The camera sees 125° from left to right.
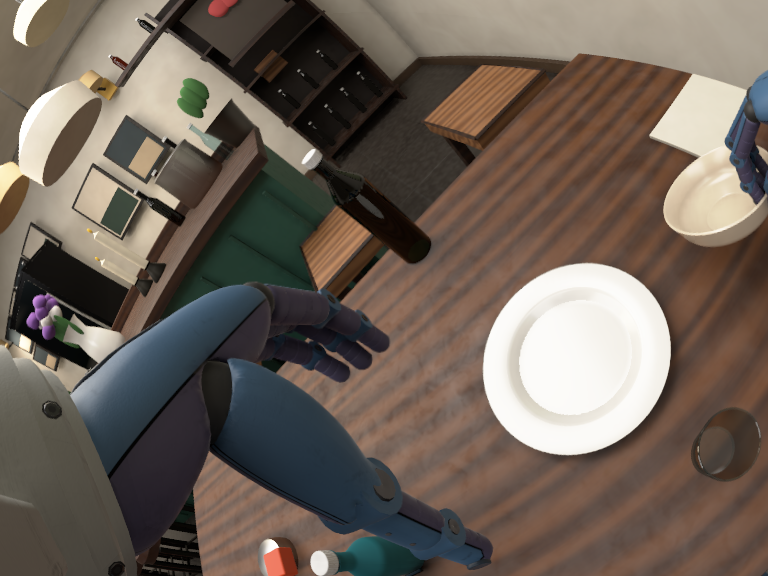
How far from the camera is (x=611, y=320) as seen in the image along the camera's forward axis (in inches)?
15.29

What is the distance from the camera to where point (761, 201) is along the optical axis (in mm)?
172

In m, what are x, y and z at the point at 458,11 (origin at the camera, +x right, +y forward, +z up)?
(0.567, 2.056, 2.103)

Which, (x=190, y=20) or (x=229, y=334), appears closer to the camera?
(x=229, y=334)

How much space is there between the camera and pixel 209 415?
2.87 inches

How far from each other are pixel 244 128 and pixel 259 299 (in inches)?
71.73

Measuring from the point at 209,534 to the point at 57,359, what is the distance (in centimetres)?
488.9

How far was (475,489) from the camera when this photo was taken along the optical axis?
1.337 ft

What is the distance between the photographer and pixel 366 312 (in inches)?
28.95

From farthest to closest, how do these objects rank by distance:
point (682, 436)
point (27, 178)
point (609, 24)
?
point (27, 178)
point (609, 24)
point (682, 436)

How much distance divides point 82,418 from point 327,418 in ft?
0.203

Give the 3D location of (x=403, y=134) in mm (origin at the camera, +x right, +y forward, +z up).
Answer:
(165, 2787, 1301)

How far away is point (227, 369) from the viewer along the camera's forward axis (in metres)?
0.083

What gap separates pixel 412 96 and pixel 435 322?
10.377 feet

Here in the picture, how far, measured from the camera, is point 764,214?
17.8 cm

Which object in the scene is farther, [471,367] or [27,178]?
[27,178]

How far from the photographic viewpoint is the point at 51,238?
268.4 centimetres

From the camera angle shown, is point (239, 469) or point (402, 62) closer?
point (239, 469)

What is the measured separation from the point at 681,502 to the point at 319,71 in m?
3.747

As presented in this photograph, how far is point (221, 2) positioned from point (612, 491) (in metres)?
3.216

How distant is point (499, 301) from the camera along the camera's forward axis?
530 mm

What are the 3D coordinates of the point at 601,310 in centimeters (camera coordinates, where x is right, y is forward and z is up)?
(28.8, 40.4, -3.0)

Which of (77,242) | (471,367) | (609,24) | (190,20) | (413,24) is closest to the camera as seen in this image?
(471,367)
